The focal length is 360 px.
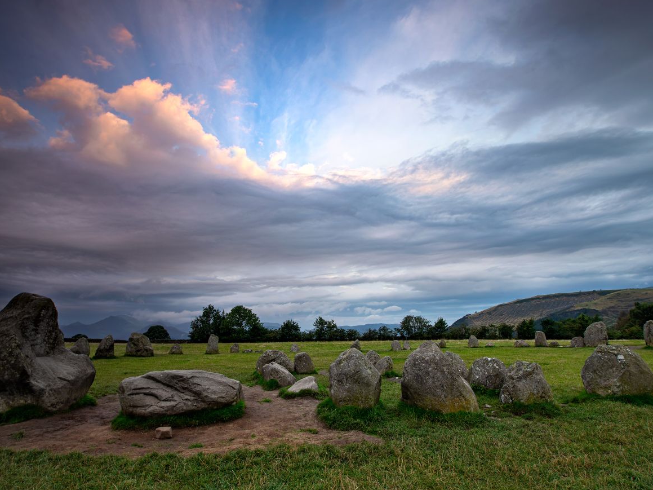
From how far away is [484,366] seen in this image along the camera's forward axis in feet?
53.0

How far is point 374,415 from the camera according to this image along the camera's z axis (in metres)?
12.0

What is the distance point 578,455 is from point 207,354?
3778cm

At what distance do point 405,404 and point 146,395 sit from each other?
9199 millimetres

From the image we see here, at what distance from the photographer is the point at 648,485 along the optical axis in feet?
23.5

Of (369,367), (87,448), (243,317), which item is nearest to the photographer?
(87,448)

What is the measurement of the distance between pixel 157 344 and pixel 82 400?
125 feet

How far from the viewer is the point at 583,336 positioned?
130ft

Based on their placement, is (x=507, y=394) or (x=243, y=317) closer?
(x=507, y=394)

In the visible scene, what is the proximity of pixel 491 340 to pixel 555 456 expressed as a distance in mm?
48250

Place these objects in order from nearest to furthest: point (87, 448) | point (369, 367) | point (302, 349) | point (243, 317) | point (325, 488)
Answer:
point (325, 488) → point (87, 448) → point (369, 367) → point (302, 349) → point (243, 317)

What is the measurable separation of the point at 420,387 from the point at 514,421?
3124 mm

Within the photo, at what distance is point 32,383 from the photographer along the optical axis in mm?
13599

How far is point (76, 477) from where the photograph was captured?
8.39 metres

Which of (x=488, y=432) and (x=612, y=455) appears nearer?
(x=612, y=455)

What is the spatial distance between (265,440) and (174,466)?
8.61 ft

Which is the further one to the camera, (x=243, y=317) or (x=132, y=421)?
(x=243, y=317)

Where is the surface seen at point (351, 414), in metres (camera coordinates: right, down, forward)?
(0.88, 5.85, 12.11)

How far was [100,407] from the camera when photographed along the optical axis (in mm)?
15045

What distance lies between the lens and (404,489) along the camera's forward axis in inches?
289

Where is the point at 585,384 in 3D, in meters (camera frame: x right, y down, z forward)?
(10.72, 5.85, 14.25)

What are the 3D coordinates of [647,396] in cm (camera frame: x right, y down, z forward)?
(1218, 579, 1295)

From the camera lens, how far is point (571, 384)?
1700 cm
